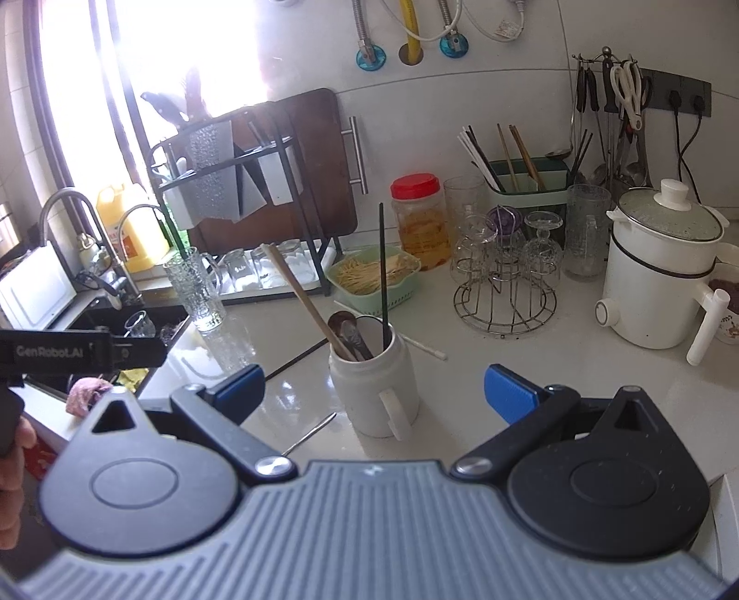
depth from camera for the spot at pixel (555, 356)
The depth is 41.8 cm.

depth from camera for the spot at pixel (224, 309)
The depth is 70.1 cm.

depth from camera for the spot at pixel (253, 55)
The depth is 56.5 cm.

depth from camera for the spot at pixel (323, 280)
The depth is 64.6 cm.

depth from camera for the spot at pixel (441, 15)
The depth is 47.3 cm.

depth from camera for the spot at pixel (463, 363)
The depth is 45.3 cm.

